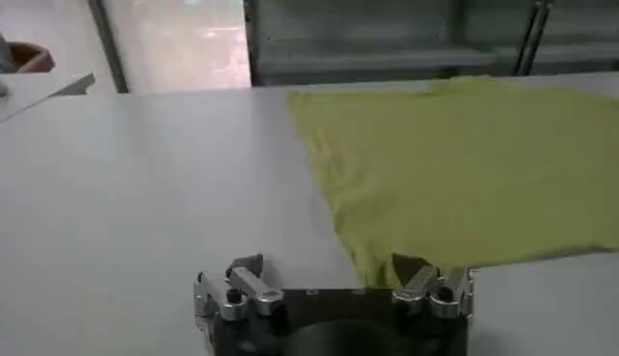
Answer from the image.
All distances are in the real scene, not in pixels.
The point at (594, 312) lies at a distance from the point at (546, 246) of about 57 mm.
The z-distance from the camera to the point at (546, 246) is 246 mm.
The point at (594, 312) sits 200 mm from the camera.
Looking at the point at (593, 187) and the point at (423, 26), the one further back is the point at (423, 26).
